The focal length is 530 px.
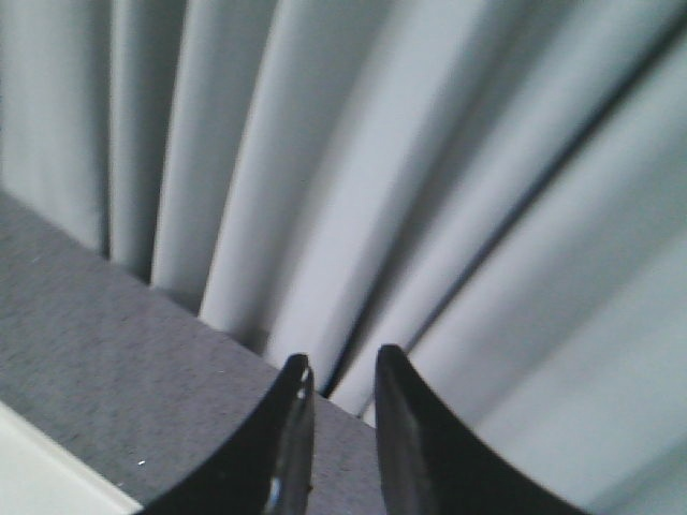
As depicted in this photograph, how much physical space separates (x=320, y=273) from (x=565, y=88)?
0.286 metres

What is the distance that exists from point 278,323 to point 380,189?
25.8cm

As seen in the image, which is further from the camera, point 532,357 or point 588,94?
point 532,357

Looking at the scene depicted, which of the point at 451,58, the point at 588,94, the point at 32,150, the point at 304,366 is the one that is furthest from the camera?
the point at 32,150

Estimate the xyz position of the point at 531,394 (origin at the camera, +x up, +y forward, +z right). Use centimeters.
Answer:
(-15.1, 54.0, 19.4)

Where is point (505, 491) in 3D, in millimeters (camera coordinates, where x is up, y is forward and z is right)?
(-29, 62, 19)

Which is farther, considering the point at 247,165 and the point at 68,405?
the point at 68,405

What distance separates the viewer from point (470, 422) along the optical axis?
602 mm

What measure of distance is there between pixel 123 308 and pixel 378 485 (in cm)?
35.8

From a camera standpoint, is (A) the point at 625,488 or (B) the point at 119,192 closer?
(A) the point at 625,488

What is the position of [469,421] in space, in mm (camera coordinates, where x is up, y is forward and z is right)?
(-199, 601, 147)

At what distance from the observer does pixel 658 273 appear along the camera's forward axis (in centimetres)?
41.7

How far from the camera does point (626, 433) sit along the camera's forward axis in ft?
1.566

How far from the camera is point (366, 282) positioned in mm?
516

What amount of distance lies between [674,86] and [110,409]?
1.818 feet

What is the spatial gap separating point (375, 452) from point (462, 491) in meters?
0.572

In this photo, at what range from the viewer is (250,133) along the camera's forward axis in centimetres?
47.0

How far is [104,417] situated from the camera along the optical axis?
535mm

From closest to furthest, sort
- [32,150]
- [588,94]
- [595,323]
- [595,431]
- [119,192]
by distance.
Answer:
[588,94] < [595,323] < [595,431] < [119,192] < [32,150]

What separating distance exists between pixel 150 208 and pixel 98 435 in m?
0.267

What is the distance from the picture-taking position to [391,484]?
0.094 metres

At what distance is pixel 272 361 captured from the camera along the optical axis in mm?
653

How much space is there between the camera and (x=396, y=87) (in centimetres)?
40.3
